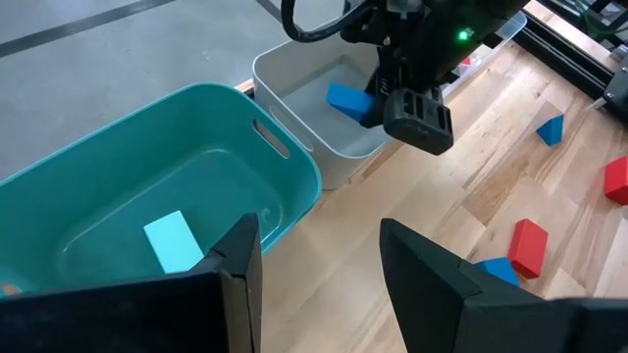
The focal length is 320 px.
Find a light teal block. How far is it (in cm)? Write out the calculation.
Position in the image: (174, 241)
Endpoints: (155, 253), (192, 234)
Size in the image = √((192 − 155)² + (253 − 234)²) = 42 px
Real size ≈ 3.0 cm
Distance = focal length × real size / size in the image = 320 × 3.0 / 42 = 22.9 cm
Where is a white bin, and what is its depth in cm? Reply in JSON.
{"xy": [295, 93], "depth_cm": 37.8}
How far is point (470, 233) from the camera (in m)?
0.354
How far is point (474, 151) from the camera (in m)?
0.414
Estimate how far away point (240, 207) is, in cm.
30.5
